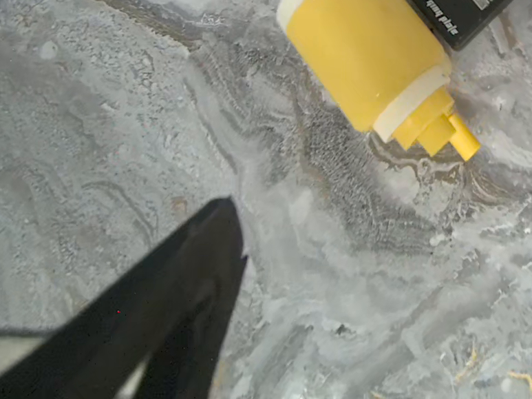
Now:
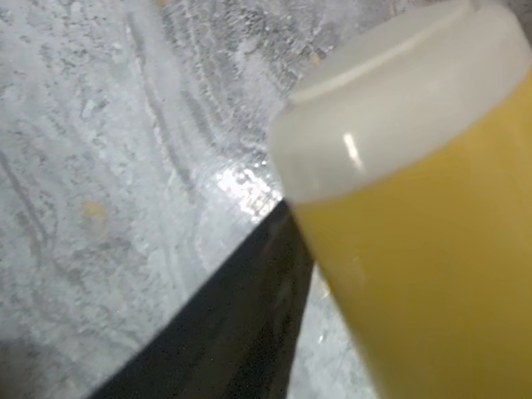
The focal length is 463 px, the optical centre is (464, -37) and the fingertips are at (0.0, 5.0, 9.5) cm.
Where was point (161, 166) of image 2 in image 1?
[215, 158]
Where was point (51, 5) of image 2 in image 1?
[140, 89]
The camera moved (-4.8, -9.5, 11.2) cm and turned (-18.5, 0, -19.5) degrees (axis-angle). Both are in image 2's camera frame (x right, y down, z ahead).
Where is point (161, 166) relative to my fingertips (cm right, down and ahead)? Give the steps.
In image 1: (215, 158)
Lens distortion: small
With the camera's turn undone = (215, 158) rotated by (18.5, 0, 19.5) degrees = (203, -86)
Parallax in y = -86 - 166 = -252 px
Pixels from centre = -86 - (-37) = -49 px
Depth = (focal length * move down - pixels from centre * move ahead) / parallax = (463 * (-9.5) - (-49) * 11.2) / (-252) = (-4398.5 - (-548.8)) / (-252) = -3849.7 / (-252) = 15.3 cm
Right of the camera ~ -10.0 cm
Down from the camera ~ 6.3 cm
Offset = (right, down, depth) - fingertips = (-10.0, 6.3, 15.3) - (0.0, 5.0, 9.5) = (-10.0, 1.3, 5.8) cm
Is that point where the fingertips would close? no
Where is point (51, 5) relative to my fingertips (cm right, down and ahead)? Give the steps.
In image 1: (140, 89)
Lens distortion: small
With the camera's turn undone = (140, 89) rotated by (18.5, 0, 19.5) degrees = (141, -176)
Parallax in y = -176 - 5 = -181 px
Pixels from centre = -176 - (-37) = -139 px
Depth = (focal length * move down - pixels from centre * move ahead) / parallax = (463 * (-9.5) - (-139) * 11.2) / (-181) = (-4398.5 - (-1556.8)) / (-181) = -2841.7 / (-181) = 15.7 cm
Right of the camera = (x - centre x) * depth / focal length = (51 - 464) * 15.7 / 463 = -14.0 cm
Down from the camera = (y - centre y) * depth / focal length = (5 - (-37)) * 15.7 / 463 = 1.4 cm
Offset = (right, down, depth) - fingertips = (-14.0, 1.4, 15.7) - (0.0, 5.0, 9.5) = (-14.0, -3.6, 6.2) cm
Is that point where the fingertips would close? no
